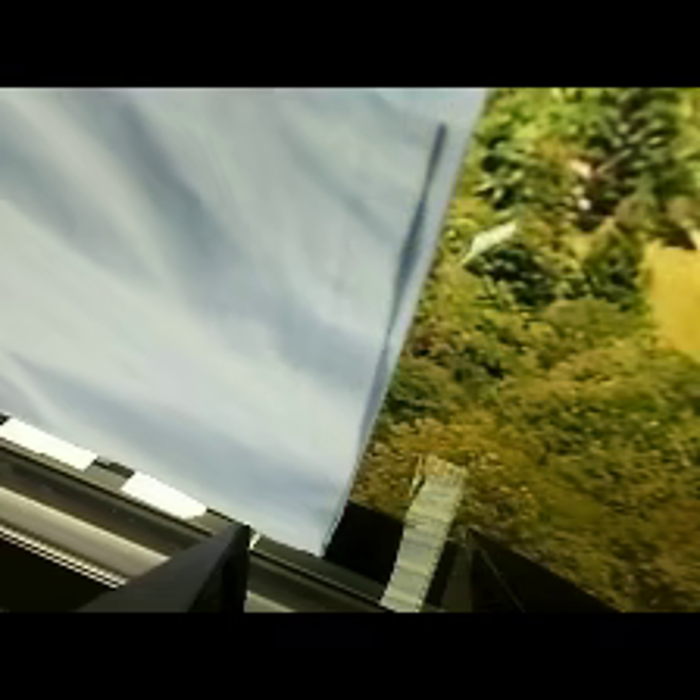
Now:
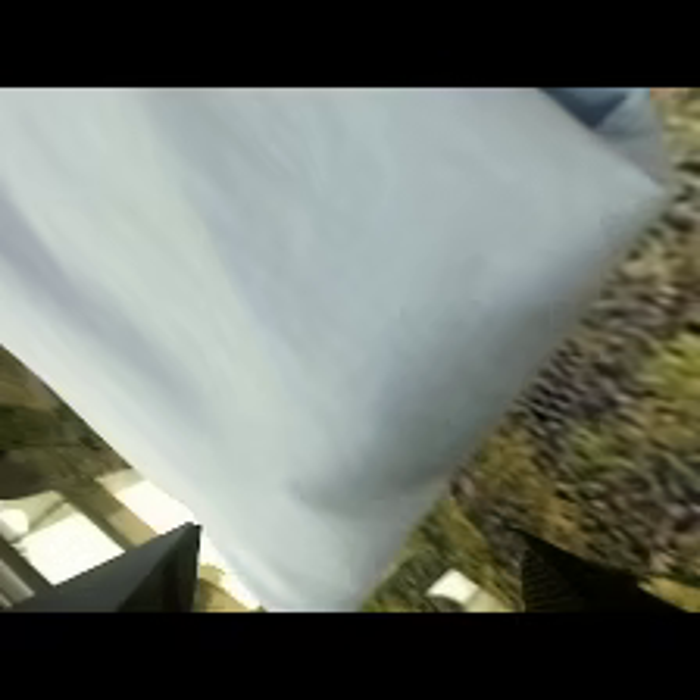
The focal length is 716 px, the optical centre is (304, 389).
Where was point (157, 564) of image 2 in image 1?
on the gripper
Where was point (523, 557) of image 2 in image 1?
on the gripper
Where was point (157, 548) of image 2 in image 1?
on the gripper
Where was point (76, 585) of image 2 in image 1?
on the gripper
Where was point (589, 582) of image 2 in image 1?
on the gripper
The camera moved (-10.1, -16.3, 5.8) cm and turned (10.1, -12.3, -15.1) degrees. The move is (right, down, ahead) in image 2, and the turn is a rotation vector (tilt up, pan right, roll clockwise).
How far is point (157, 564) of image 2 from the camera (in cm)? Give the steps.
Match in image 1: it moves with the camera, so can't triangulate
Depth by eye ~ 13.8 cm
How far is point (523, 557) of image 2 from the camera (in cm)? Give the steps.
Match in image 1: it moves with the camera, so can't triangulate
Depth by eye ~ 15.4 cm
